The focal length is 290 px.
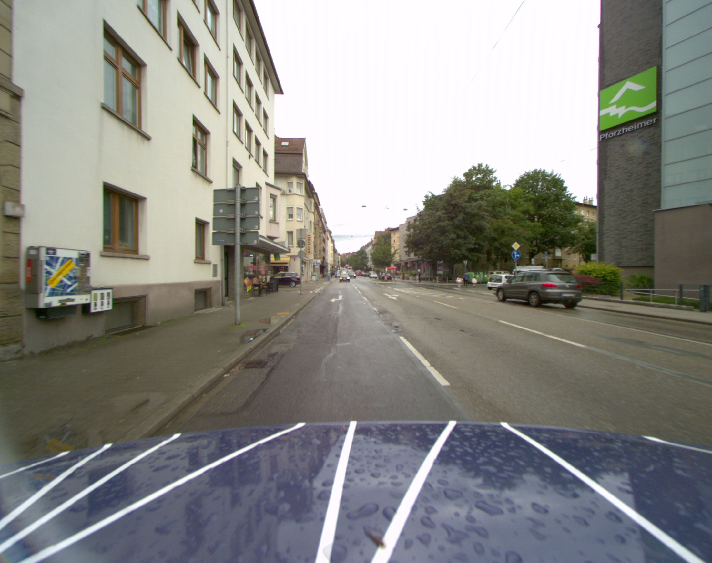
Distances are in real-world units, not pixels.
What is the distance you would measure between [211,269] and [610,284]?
22.5 metres

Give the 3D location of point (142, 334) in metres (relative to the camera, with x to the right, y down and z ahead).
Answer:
(-5.44, 1.34, 7.46)

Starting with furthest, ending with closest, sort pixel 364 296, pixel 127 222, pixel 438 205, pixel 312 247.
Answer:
pixel 312 247, pixel 438 205, pixel 364 296, pixel 127 222

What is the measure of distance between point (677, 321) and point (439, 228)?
30858mm

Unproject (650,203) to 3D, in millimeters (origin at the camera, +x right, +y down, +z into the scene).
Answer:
(18542, -4961, 18547)

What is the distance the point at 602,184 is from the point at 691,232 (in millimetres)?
6506

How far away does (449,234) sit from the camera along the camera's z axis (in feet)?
125

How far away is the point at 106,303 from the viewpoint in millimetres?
6368

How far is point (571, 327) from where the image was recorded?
29.4 ft

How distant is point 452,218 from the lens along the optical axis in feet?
132

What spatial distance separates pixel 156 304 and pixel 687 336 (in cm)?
1469

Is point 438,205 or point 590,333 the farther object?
point 438,205

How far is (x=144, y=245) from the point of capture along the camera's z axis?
7884 mm

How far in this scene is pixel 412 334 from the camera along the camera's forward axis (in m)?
8.13

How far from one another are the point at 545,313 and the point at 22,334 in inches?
596

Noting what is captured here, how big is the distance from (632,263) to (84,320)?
27.3m

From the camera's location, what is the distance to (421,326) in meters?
9.13

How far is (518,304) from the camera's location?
15.8m

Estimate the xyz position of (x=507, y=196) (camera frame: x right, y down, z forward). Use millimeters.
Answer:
(24020, -13448, 46395)

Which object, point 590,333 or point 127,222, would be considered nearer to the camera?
point 590,333

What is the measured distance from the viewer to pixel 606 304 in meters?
15.3

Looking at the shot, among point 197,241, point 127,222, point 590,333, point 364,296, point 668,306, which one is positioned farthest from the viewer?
point 364,296

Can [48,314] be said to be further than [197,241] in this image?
No
